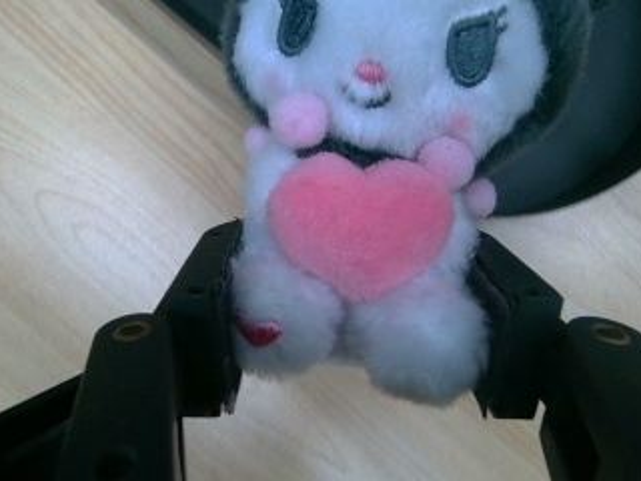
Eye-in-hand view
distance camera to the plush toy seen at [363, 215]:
6.3 cm
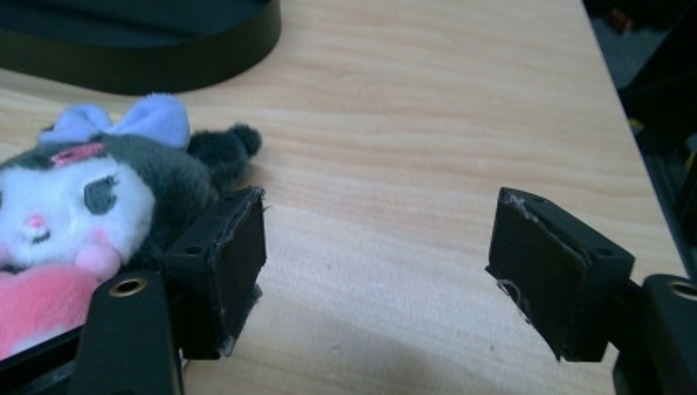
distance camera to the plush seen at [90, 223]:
9.9 cm
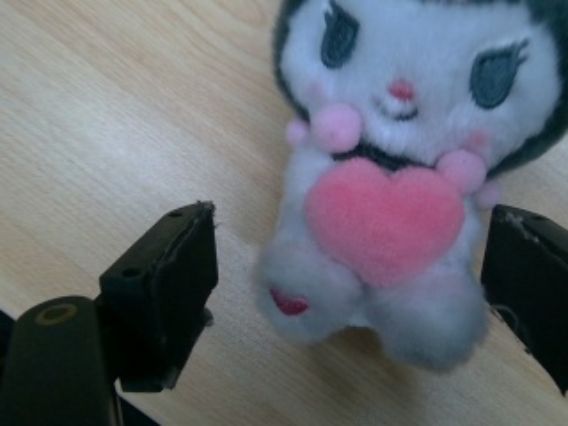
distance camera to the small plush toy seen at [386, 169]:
7.7 cm
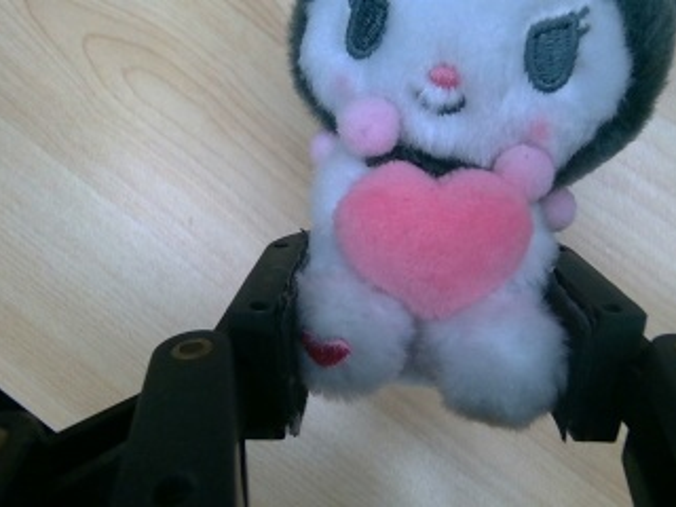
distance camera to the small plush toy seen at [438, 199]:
6.2 cm
